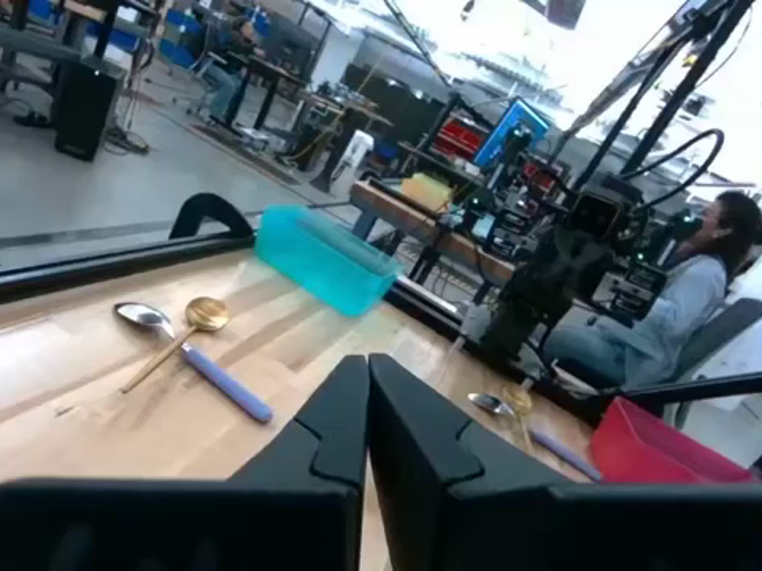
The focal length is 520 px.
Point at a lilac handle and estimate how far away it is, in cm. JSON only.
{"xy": [202, 364], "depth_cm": 40.7}
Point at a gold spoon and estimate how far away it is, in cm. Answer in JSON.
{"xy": [205, 311], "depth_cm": 47.4}
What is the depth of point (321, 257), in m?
0.66
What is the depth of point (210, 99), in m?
5.39
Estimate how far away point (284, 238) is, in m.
0.67
